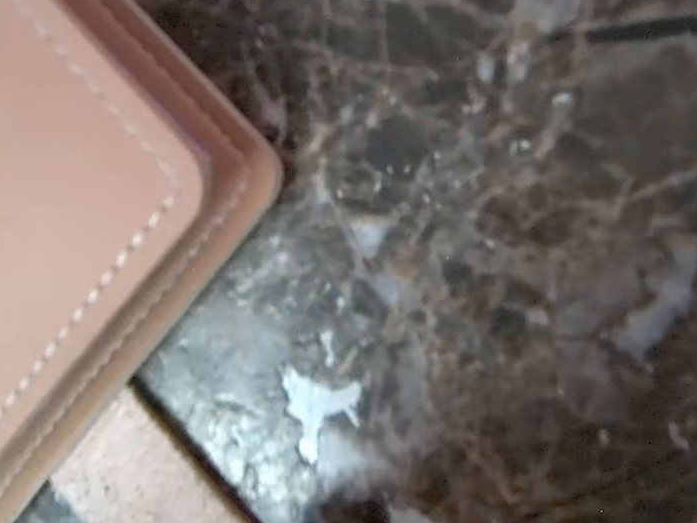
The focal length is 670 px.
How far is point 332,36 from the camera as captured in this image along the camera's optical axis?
0.299 ft

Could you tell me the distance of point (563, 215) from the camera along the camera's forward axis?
0.09 m

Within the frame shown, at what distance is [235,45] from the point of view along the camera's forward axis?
0.09 m

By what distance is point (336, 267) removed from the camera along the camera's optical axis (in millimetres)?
95

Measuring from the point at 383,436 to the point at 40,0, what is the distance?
0.07 metres

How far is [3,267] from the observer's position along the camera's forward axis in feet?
0.26

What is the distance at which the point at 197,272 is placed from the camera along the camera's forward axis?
8.9 cm

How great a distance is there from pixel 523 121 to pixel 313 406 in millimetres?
47

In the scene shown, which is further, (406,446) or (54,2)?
(406,446)

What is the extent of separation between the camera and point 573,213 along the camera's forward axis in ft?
0.29

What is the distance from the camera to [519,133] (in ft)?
0.29

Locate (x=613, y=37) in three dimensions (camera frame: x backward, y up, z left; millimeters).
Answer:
(-84, 26, -33)

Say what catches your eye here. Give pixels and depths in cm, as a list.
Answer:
- strap (173, 509): 10.3 cm

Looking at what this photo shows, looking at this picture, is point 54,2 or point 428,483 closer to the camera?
point 54,2

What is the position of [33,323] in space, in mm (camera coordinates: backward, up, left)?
(-80, -7, 38)

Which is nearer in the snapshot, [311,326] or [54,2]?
[54,2]

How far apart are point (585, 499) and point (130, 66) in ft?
0.25
